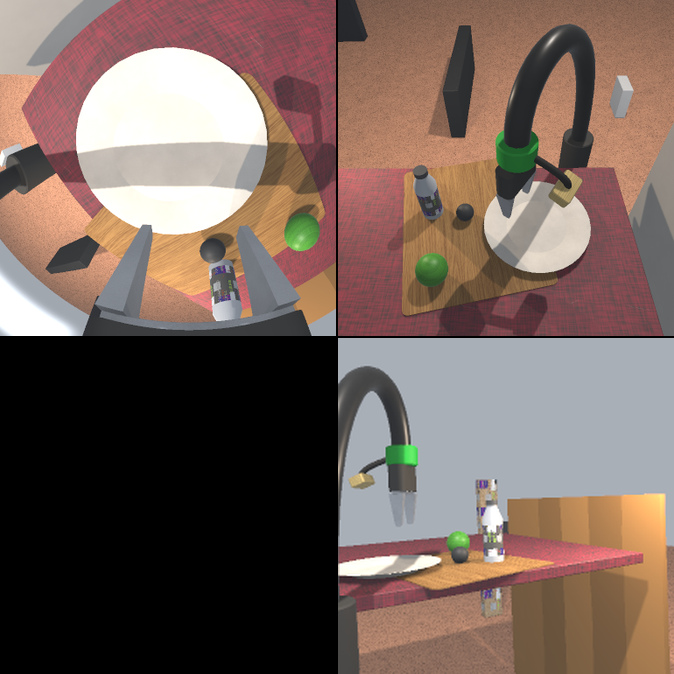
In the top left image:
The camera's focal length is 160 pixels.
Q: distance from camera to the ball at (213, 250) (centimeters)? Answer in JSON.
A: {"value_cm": 21.7}
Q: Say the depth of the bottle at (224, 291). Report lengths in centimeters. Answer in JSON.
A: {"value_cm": 20.5}
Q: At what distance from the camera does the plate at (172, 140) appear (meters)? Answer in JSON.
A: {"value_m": 0.196}
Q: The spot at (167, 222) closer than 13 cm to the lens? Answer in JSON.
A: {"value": false}
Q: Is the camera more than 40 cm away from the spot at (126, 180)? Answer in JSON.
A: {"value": false}
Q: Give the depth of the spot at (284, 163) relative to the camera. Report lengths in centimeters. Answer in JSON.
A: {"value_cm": 19.1}
